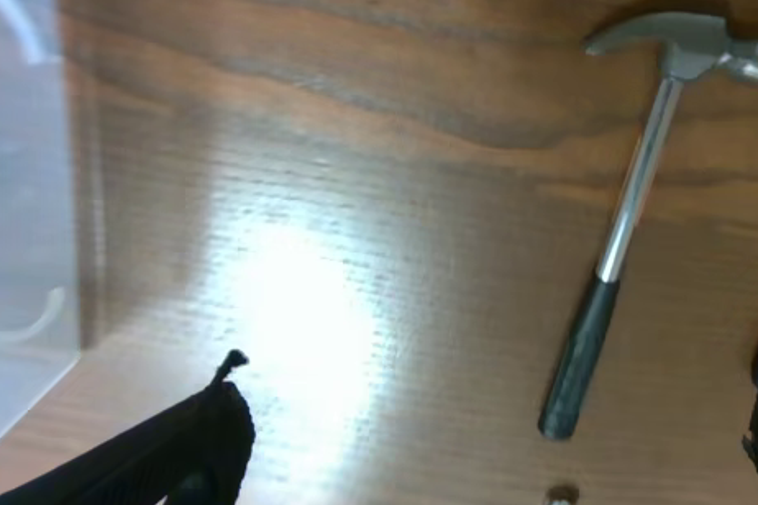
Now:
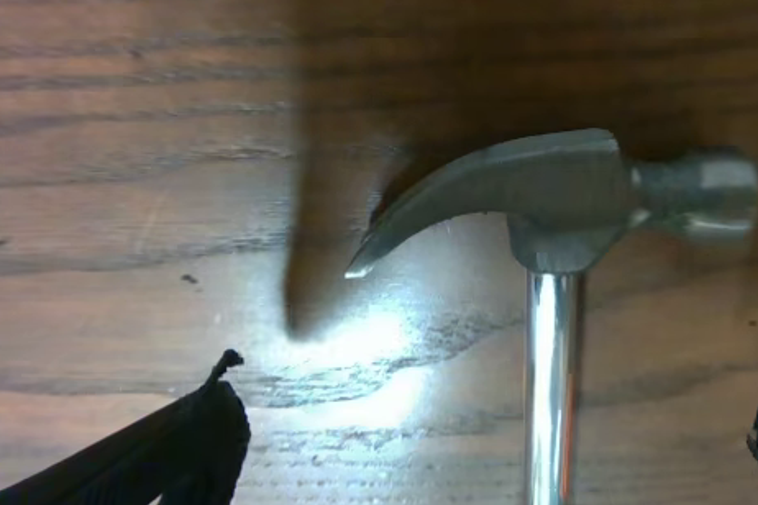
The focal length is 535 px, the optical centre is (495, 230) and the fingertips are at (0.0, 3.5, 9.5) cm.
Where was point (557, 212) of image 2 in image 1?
[691, 45]
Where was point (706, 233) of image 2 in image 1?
[751, 76]
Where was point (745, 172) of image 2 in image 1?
out of view
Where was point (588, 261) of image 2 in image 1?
[697, 73]
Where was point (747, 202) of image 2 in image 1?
out of view
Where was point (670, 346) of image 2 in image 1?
[708, 154]
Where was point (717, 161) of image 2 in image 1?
out of view
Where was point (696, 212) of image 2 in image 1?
[750, 61]
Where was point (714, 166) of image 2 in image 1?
out of view
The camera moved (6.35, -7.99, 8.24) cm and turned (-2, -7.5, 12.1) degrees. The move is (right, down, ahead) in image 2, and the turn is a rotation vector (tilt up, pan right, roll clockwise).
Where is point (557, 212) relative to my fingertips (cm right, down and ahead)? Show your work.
In image 1: (691, 45)
Lens distortion: small
With the camera's turn undone = (691, 45) rotated by (2, 7.5, -12.1) degrees = (728, -34)
Parallax in y = -34 − 212 = -246 px
Pixels from centre = -34 − 230 = -264 px
Depth = (focal length × move down − pixels from centre × move ahead) ÷ parallax = (535 × (-7.99) − (-264) × 8.24) ÷ (-246) = (-4274.65 − (-2175.36)) ÷ (-246) = -2099.29 ÷ (-246) = 8.5 cm
Right of the camera = (x − centre x) × depth ÷ focal length = (557 − 495) × 8.5 ÷ 535 = 1.0 cm
Down from the camera = (y − centre y) × depth ÷ focal length = (212 − 230) × 8.5 ÷ 535 = -0.3 cm
From the fingertips = (right, down, depth) − fingertips = (1.0, -0.3, 8.5) − (0.0, 3.5, 9.5) = (1.0, -3.8, -1.0) cm
Between the fingers? no
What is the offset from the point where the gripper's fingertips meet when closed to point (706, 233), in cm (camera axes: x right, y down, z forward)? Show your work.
In image 1: (751, 76)
Lens distortion: small
With the camera's turn undone = (751, 76) rotated by (2, 7.5, -12.1) degrees = (802, -19)
Parallax in y = -19 − 233 = -252 px
Pixels from centre = -19 − 230 = -249 px
Depth = (focal length × move down − pixels from centre × move ahead) ÷ parallax = (535 × (-7.99) − (-249) × 8.24) ÷ (-252) = (-4274.65 − (-2051.76)) ÷ (-252) = -2222.89 ÷ (-252) = 8.8 cm
Right of the camera = (x − centre x) × depth ÷ focal length = (706 − 495) × 8.8 ÷ 535 = 3.5 cm
Down from the camera = (y − centre y) × depth ÷ focal length = (233 − 230) × 8.8 ÷ 535 = 0.0 cm
From the fingertips = (right, down, depth) − fingertips = (3.5, 0.0, 8.8) − (0.0, 3.5, 9.5) = (3.5, -3.5, -0.7) cm
Between the fingers? no
